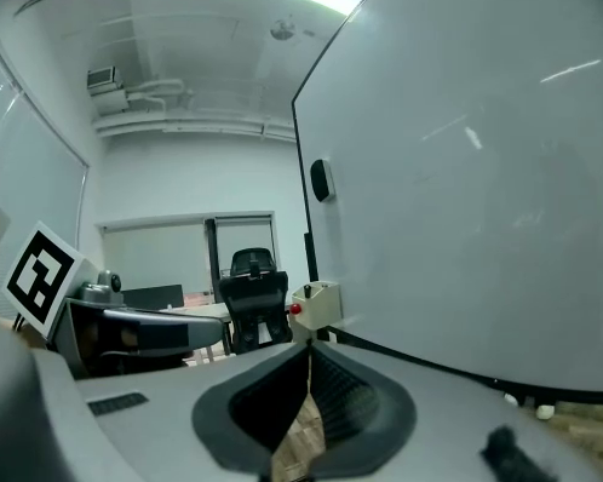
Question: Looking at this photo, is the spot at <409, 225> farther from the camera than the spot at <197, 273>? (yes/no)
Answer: No

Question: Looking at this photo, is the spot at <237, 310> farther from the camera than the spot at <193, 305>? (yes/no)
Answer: No

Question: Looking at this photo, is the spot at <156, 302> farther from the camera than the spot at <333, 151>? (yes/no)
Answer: Yes

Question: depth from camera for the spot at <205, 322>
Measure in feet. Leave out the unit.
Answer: 0.5

